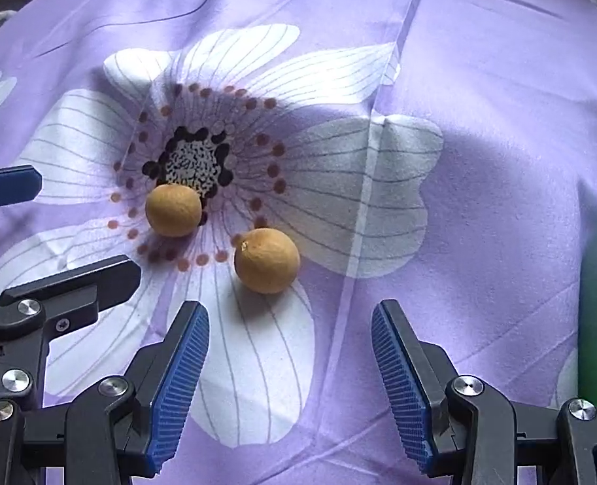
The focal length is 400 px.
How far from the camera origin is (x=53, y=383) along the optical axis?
0.151 metres

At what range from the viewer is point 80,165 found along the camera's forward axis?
0.200 m

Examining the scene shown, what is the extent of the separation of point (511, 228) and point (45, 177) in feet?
0.755

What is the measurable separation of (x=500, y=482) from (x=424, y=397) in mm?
28

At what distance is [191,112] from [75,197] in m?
0.080

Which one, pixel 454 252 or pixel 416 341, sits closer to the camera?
pixel 416 341

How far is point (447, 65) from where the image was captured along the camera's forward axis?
0.703 feet

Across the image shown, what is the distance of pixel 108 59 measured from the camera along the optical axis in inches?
8.65

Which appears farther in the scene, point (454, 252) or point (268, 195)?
point (268, 195)

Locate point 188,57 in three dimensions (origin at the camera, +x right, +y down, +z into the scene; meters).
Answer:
(-0.063, -0.105, 0.208)

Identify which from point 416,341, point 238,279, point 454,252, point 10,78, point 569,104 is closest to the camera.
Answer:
point 416,341

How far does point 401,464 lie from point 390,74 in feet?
0.577

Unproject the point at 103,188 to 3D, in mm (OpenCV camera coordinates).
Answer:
(-107, -28, 202)

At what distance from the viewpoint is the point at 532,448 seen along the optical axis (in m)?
0.067

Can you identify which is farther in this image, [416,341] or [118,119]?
[118,119]

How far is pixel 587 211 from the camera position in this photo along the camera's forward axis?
0.452 ft

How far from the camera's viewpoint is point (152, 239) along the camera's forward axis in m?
0.189

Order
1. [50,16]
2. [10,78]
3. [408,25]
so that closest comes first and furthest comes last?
[408,25]
[10,78]
[50,16]

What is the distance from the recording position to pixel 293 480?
126 mm

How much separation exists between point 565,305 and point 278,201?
12.6 cm

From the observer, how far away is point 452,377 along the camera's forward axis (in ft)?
0.283

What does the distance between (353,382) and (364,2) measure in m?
0.253

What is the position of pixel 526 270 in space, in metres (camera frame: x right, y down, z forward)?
(0.082, 0.012, 0.130)
